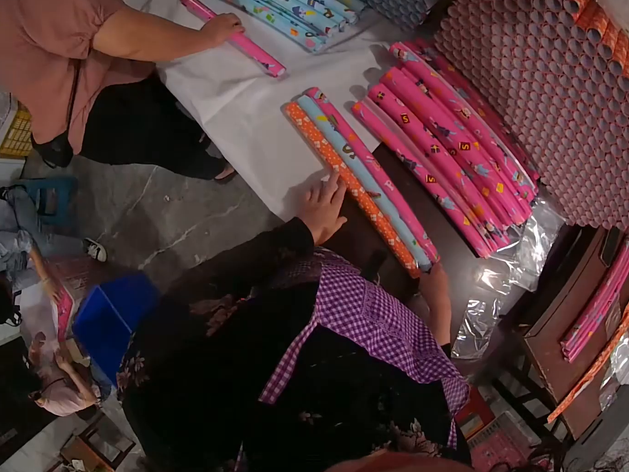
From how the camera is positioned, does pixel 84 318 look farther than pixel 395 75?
Yes

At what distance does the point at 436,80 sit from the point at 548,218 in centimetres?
47.0

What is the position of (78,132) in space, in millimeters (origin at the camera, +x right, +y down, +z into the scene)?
(-518, -220, 422)

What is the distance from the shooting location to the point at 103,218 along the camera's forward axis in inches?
56.23

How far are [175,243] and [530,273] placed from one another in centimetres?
160.8

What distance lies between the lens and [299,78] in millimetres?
580

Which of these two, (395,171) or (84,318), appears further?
(84,318)

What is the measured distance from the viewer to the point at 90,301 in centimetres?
107.5

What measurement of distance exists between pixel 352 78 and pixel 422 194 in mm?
312

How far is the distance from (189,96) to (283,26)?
0.29m

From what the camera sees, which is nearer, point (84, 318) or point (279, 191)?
point (279, 191)

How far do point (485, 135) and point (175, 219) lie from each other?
4.831 feet

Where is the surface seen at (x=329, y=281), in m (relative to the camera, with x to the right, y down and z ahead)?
(0.015, 0.048, 0.298)

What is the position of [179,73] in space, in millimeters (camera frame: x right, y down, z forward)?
(-347, -412, 570)

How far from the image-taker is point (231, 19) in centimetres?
53.8

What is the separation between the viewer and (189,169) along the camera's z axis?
1.00m

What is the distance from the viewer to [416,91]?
1.741ft

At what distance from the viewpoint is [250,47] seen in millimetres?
550

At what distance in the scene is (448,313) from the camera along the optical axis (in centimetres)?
50.3

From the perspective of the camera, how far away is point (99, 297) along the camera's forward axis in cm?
104.5

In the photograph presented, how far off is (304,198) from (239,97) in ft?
0.96
